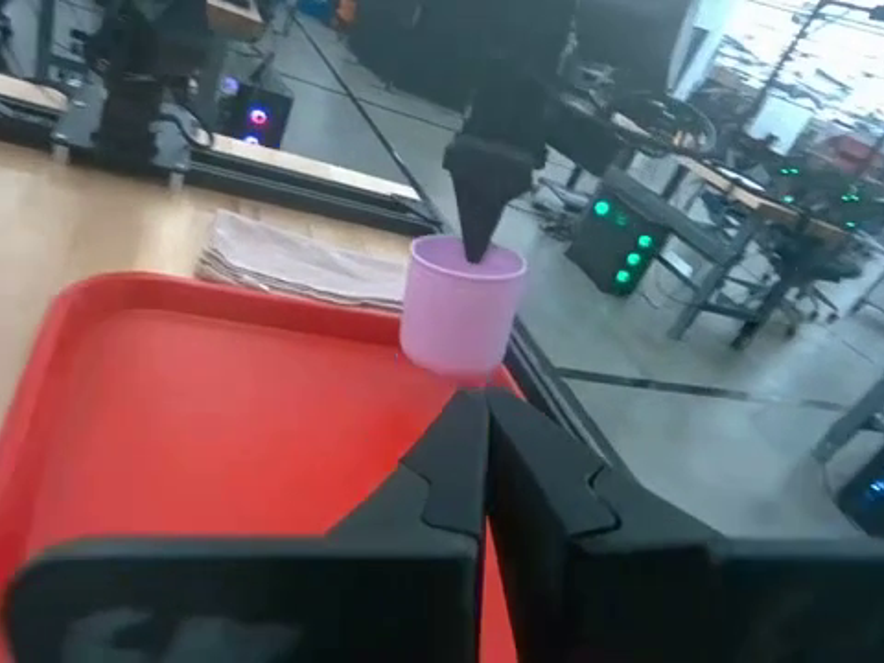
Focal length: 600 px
claw tip to the cup at pixel 463,304 distance:
317 mm
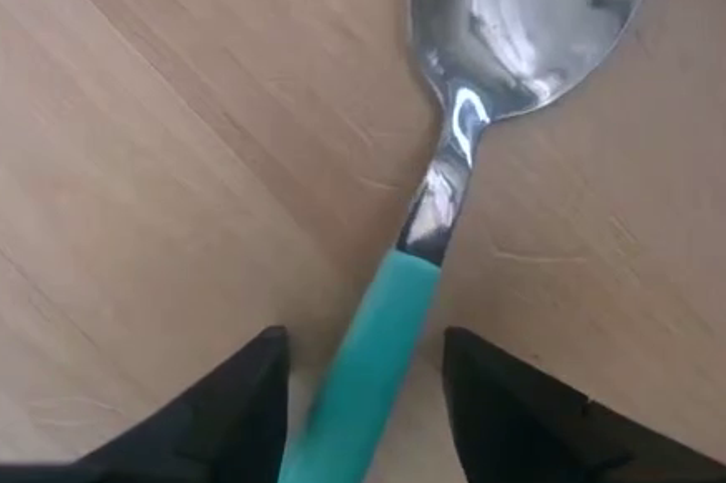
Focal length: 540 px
claw tip to the teal-handled spoon at pixel 454,181 distance:
38 mm
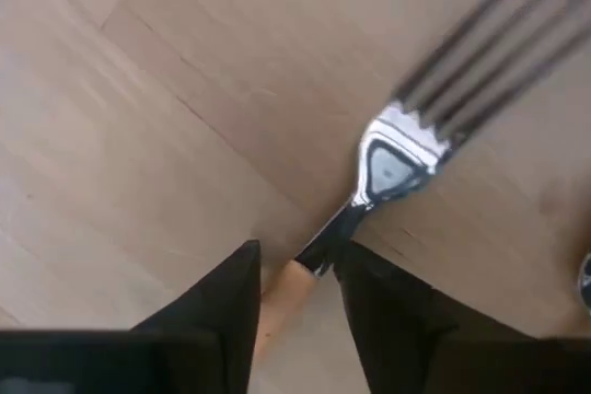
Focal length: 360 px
claw tip to the fork at pixel 394,164 distance:
39 mm
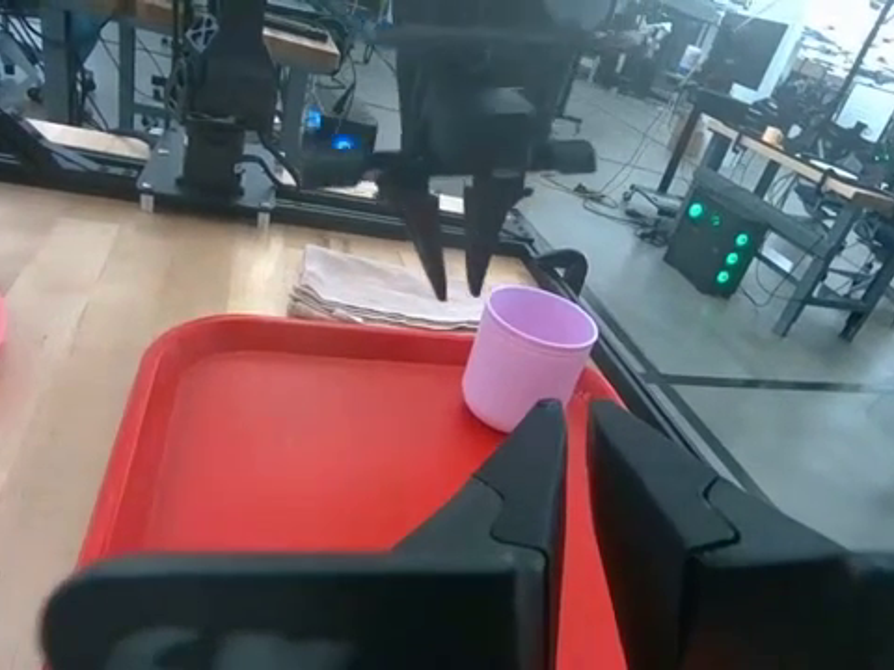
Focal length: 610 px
claw tip to the lilac cup distance:
308 mm
